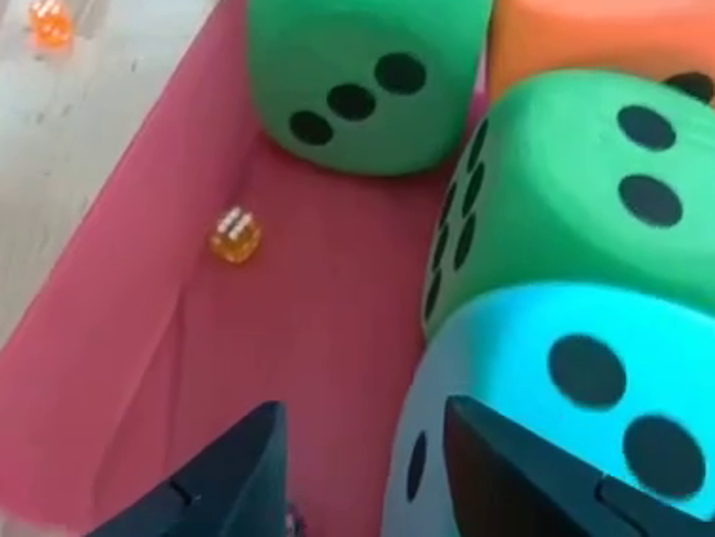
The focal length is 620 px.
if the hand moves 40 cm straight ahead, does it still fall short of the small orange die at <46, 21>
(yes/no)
No

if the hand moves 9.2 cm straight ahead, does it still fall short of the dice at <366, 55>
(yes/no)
Yes

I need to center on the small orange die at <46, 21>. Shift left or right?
Left

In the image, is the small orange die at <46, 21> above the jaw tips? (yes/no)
Yes

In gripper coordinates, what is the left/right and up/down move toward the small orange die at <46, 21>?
Left by 12.9 cm, then up by 8.7 cm

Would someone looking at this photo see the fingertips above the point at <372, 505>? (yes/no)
Yes

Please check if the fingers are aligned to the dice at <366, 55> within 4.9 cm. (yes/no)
No

